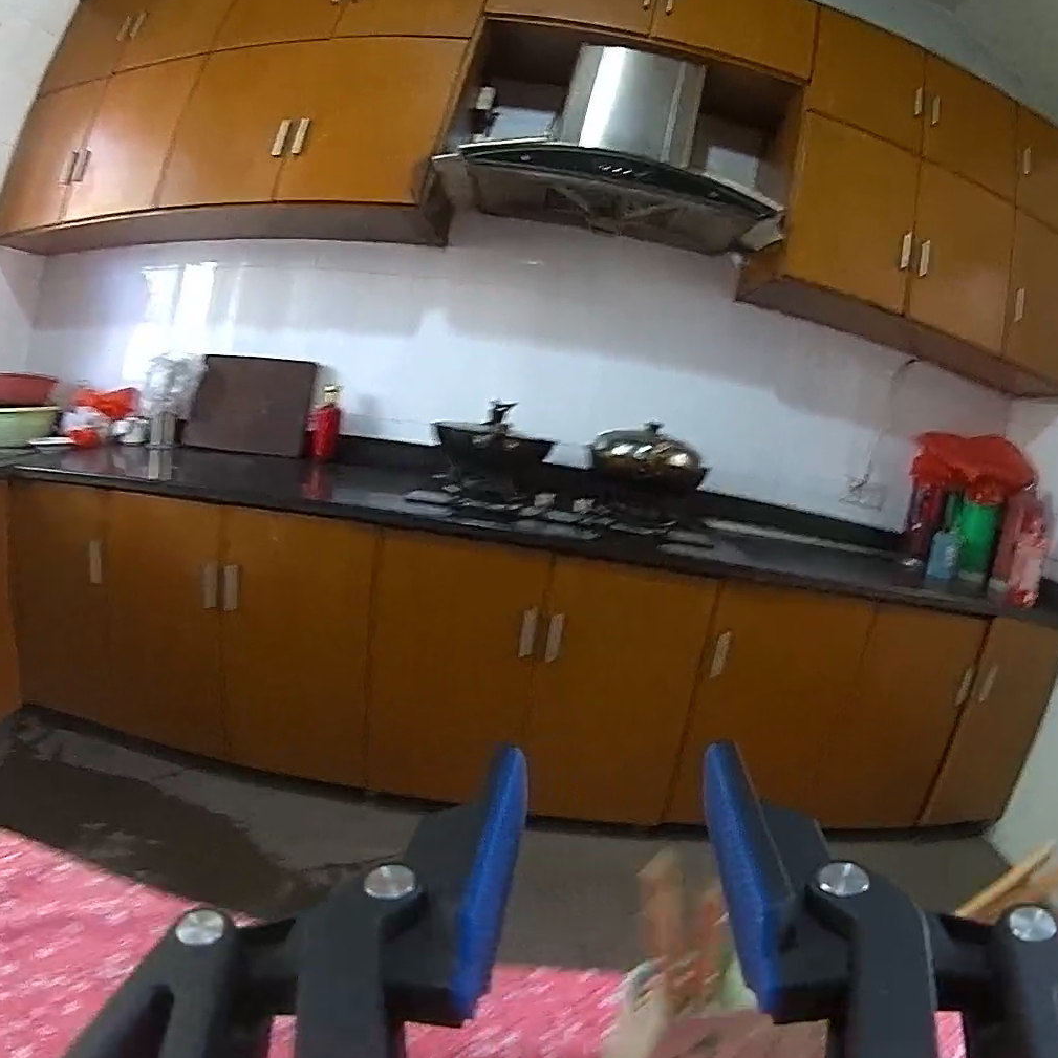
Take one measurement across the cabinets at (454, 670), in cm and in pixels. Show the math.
Actual size ≈ 37.7 cm
Edge pixels: (369, 659), (534, 681)
Apparent size = √((534 - 369)² + (681 - 659)²) = 166 px
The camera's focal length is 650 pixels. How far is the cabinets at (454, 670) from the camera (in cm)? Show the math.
Depth = focal length · actual size / apparent size = 650 · 37.7 / 166 = 147.6 cm
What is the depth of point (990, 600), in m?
1.573
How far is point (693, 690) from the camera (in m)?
1.472
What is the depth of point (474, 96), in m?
1.350
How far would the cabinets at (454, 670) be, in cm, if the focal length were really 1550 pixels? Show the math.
Depth = focal length · actual size / apparent size = 1550 · 37.7 / 166 = 352.0 cm
